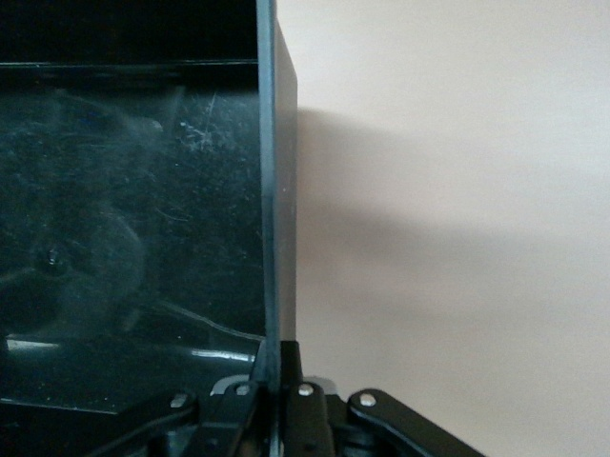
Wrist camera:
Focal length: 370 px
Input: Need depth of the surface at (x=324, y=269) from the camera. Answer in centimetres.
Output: 29.0 cm
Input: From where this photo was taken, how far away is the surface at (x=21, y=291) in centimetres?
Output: 24.0 cm
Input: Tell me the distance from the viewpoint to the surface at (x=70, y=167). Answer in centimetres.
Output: 21.8 cm
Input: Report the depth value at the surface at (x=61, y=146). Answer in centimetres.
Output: 21.6 cm
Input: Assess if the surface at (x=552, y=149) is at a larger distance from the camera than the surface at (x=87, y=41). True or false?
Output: true
